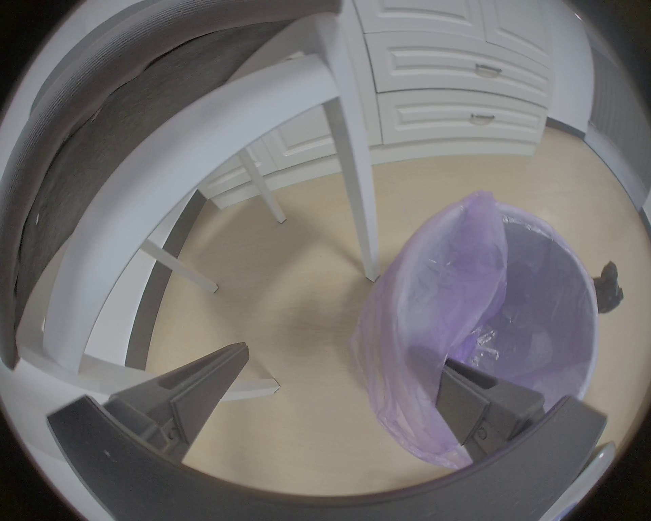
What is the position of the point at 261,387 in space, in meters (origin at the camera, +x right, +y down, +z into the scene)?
(-0.118, 0.233, 0.269)

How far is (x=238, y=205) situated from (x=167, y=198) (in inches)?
31.18

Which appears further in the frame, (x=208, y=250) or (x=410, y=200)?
(x=208, y=250)

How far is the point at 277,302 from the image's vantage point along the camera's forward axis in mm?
432

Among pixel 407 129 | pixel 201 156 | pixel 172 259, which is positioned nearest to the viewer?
pixel 201 156

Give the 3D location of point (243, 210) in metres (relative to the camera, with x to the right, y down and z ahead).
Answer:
(-0.354, -0.219, 0.709)

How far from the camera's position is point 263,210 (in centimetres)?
66.2

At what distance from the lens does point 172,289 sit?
0.599 metres

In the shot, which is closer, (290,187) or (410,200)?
(410,200)

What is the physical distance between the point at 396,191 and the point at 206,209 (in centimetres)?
95.8

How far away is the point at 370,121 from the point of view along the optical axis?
471mm

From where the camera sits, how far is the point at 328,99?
0.104 m

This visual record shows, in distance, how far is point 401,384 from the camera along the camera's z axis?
9.7 centimetres

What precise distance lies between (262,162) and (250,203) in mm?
198

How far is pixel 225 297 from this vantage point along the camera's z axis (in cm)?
48.9

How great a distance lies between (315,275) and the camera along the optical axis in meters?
0.441

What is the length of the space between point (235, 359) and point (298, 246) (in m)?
0.443

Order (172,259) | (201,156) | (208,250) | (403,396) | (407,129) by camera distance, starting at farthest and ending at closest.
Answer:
(208,250) → (407,129) → (172,259) → (403,396) → (201,156)

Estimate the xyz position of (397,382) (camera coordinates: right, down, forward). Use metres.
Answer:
(0.050, 0.084, 0.102)

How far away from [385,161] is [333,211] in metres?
0.314

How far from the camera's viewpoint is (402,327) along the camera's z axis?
0.114 m

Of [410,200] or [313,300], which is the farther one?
[410,200]

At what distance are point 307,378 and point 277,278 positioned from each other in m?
0.262
